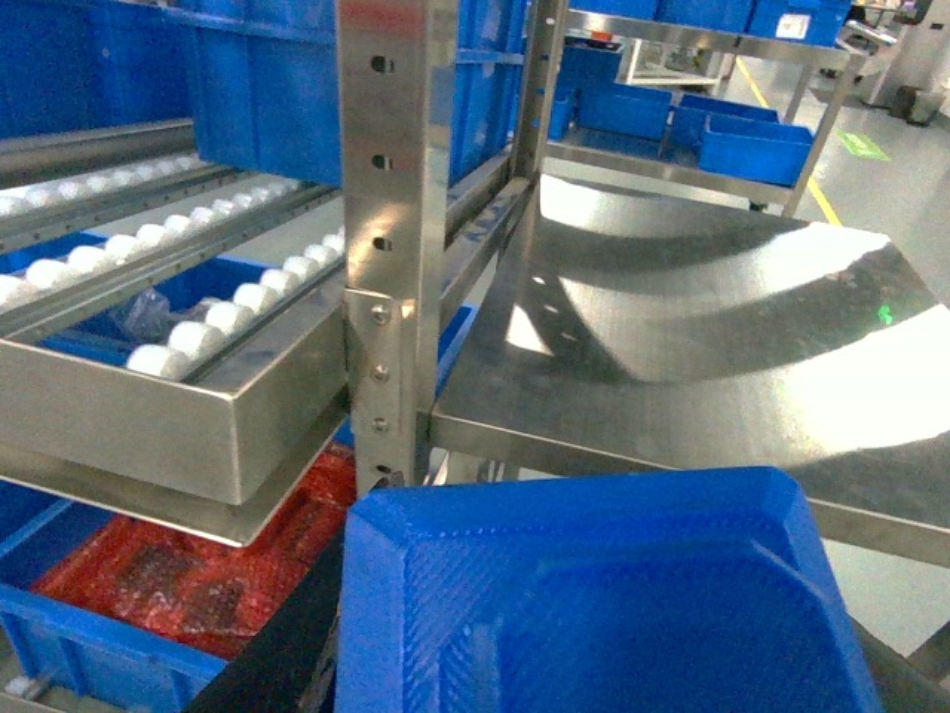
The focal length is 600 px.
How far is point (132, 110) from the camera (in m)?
0.813
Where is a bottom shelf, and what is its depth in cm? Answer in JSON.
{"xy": [164, 425], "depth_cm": 28.6}
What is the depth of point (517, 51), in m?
0.946
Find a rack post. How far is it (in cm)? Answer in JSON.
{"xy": [389, 225], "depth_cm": 34.6}
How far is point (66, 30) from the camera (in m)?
0.700
